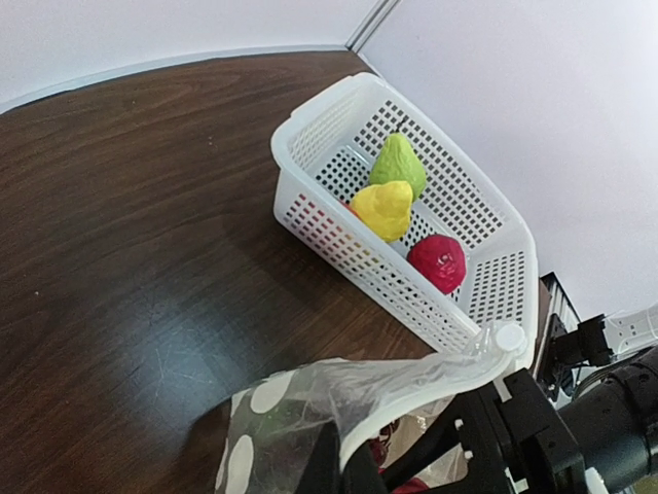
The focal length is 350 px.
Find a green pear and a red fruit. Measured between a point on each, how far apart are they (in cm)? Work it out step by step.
Green pear: at (398, 164), depth ≈ 40.2 cm
Red fruit: at (437, 256), depth ≈ 36.9 cm
Difference in the image plane ≈ 11.7 cm
Depth difference = 40.2 − 36.9 = 3.3 cm
Total distance = √(difference in the image plane² + depth difference²) = √(11.7² + 3.3²) = 12.2 cm
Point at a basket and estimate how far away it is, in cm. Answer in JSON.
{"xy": [366, 112], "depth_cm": 44.2}
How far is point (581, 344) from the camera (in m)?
0.495
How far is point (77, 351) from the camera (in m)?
0.205
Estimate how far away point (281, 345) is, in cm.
30.2
